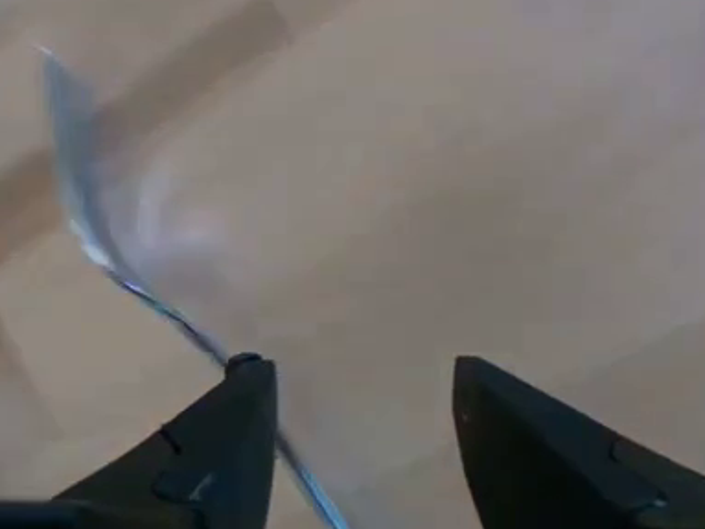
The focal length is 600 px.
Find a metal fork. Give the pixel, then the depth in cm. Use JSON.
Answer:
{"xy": [96, 233], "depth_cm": 14.8}

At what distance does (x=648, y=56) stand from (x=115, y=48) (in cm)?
12.0

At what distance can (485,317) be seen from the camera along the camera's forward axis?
13.5 cm

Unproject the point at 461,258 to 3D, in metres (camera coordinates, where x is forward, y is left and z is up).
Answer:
(0.134, -0.023, 0.001)

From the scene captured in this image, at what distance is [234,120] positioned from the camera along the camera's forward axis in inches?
5.53

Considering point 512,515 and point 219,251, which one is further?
point 219,251

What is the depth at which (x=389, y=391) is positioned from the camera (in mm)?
139

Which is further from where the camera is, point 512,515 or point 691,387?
point 691,387

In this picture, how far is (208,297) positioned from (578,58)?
97mm

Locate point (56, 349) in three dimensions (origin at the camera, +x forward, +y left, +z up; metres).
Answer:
(0.152, 0.080, -0.023)

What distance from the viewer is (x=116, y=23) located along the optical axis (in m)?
0.144

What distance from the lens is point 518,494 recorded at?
0.078 metres

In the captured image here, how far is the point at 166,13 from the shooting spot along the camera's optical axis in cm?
14.1

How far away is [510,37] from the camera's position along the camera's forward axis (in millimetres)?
130

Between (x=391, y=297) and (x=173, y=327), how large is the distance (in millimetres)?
55

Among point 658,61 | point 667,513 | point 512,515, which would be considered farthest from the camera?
point 658,61

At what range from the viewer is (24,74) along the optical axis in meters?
0.149

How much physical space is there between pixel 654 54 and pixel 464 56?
37mm
